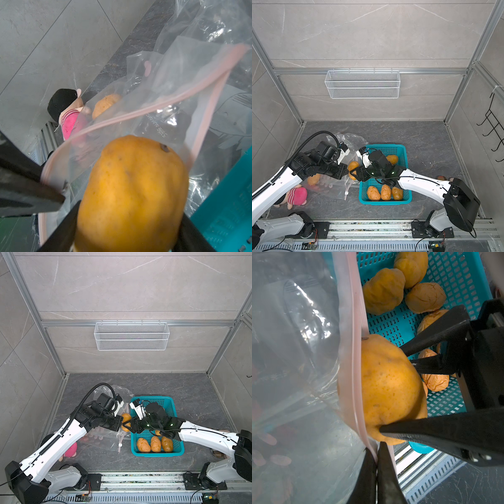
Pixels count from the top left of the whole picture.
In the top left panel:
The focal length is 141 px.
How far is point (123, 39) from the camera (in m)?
0.588
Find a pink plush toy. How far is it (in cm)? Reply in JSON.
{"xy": [69, 122], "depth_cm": 37.7}
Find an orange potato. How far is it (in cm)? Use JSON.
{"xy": [131, 191], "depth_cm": 6.3}
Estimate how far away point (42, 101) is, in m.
0.537
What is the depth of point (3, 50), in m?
0.413
